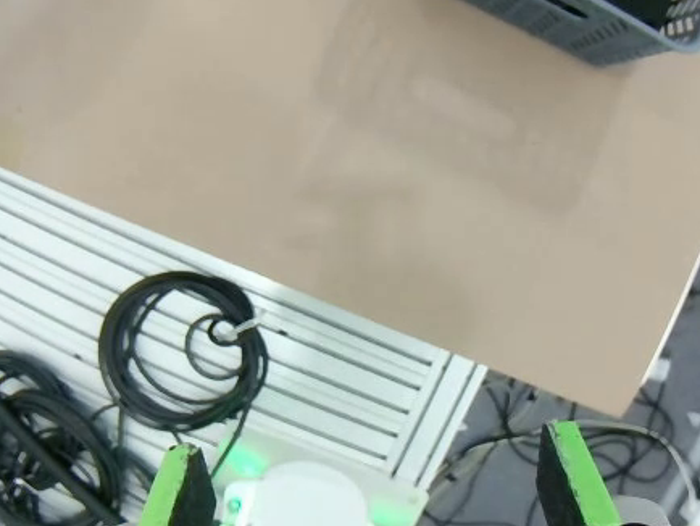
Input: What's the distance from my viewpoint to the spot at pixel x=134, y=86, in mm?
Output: Around 434 millimetres.
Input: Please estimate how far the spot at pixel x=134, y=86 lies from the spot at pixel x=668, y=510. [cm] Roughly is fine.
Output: It's about 172 centimetres.
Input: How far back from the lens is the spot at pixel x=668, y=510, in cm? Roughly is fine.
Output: 144 centimetres, roughly.
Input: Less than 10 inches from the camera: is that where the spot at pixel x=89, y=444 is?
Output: No
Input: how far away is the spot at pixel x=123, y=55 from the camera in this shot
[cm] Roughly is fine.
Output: It's about 43 centimetres away.
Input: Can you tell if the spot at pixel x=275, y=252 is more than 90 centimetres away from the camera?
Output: No
